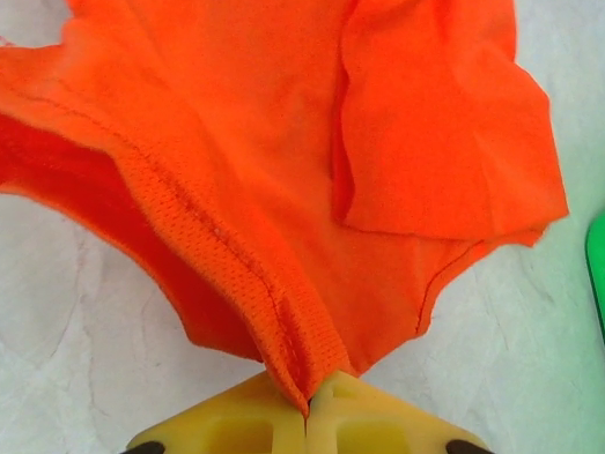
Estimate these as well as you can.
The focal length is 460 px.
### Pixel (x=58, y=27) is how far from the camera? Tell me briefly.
Approximately 7.8 inches.

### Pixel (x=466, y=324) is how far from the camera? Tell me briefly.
Approximately 13.3 inches.

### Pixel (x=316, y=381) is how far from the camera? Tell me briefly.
Approximately 3.2 inches.

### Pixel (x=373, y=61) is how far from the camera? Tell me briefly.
Approximately 11.0 inches.

